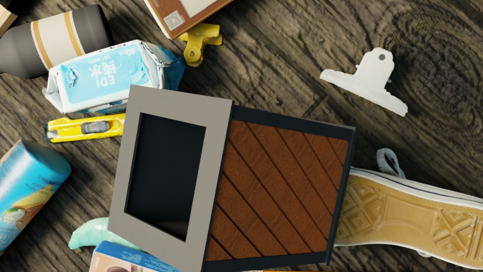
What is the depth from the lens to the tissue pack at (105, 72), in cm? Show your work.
Opposite edges: (47, 99), (183, 58)
Actual span across the view ~ 15.8 cm
Span in the image = sqrt((183 - 47)**2 + (99 - 58)**2) = 142 px
Focal length ~ 510 px
Distance from the camera = focal length * actual span / span in the image = 510 * 15.8 / 142 = 56.7 cm
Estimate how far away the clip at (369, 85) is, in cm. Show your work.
Opposite edges: (321, 71), (407, 111)
Actual span across the view ~ 10.5 cm
Span in the image = sqrt((407 - 321)**2 + (111 - 71)**2) = 95 px
Distance from the camera = focal length * actual span / span in the image = 510 * 10.5 / 95 = 56.4 cm
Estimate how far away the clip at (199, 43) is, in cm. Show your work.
Opposite edges: (183, 54), (219, 31)
Actual span across the view ~ 4.9 cm
Span in the image = sqrt((219 - 183)**2 + (54 - 31)**2) = 43 px
Distance from the camera = focal length * actual span / span in the image = 510 * 4.9 / 43 = 58.1 cm
